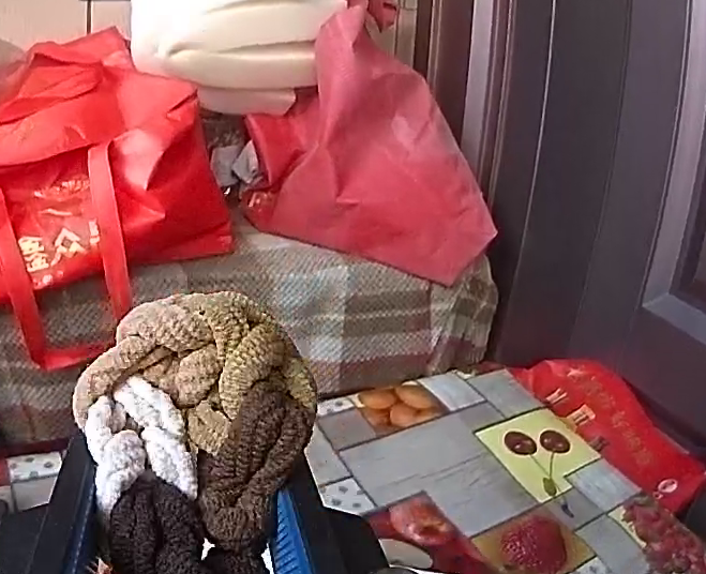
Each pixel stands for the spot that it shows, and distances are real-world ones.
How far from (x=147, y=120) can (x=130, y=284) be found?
0.180 metres

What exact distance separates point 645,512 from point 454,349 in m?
0.372

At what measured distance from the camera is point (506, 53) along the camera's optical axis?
910mm

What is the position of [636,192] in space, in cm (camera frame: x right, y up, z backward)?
(44.6, 14.3, -95.3)

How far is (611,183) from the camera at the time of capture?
994 millimetres

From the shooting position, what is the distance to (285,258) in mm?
816

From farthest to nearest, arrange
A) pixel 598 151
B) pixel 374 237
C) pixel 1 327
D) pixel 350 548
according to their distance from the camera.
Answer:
pixel 598 151, pixel 374 237, pixel 1 327, pixel 350 548

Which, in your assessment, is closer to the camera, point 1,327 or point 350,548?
point 350,548

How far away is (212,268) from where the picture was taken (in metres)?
0.771

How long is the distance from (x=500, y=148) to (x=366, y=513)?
577 millimetres

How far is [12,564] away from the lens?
7.8 cm

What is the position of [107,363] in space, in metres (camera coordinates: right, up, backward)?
(-0.042, -0.013, -0.109)

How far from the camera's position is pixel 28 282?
60.8 cm

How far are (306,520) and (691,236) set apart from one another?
93.9 cm

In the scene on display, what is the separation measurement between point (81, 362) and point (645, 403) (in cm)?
82.3

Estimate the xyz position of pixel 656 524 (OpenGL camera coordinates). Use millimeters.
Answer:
(337, -239, -623)

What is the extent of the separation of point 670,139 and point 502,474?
21.87 inches

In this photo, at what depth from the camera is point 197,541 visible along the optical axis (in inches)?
3.94

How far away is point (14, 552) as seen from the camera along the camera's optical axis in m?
0.081

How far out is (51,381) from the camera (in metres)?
0.705

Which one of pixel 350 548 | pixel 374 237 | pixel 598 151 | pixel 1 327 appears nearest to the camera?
pixel 350 548

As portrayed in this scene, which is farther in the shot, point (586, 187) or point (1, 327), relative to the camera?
point (586, 187)

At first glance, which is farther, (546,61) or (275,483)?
(546,61)
